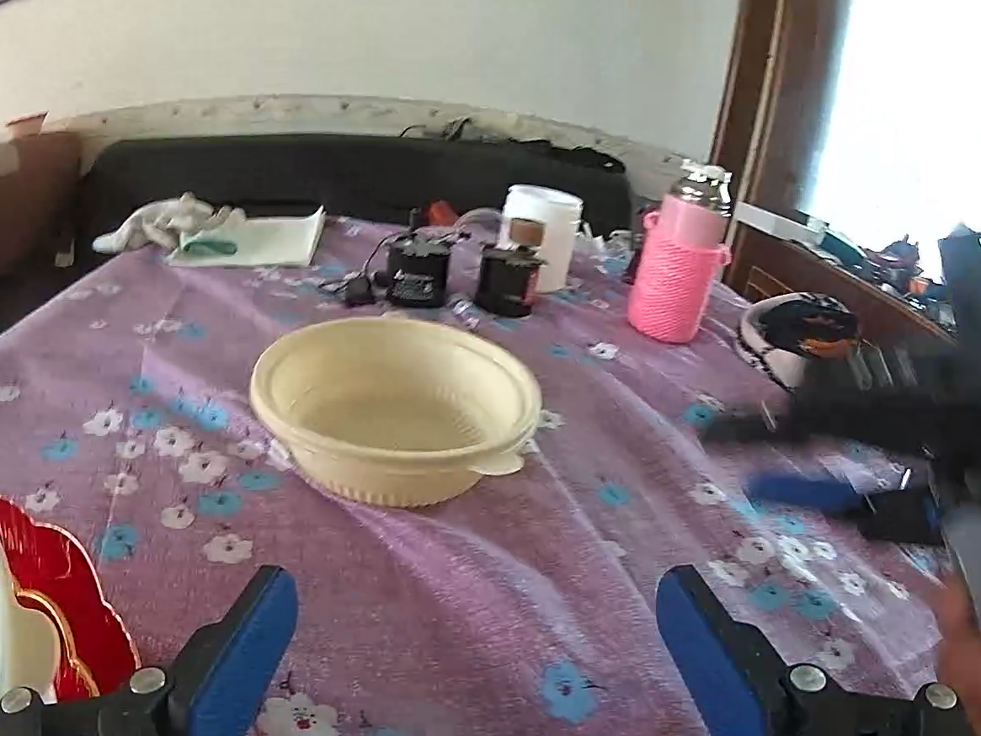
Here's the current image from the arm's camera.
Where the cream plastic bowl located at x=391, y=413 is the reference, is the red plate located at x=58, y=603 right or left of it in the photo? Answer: left
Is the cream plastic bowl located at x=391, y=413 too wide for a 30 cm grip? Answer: no
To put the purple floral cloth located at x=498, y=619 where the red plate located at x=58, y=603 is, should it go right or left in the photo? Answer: left
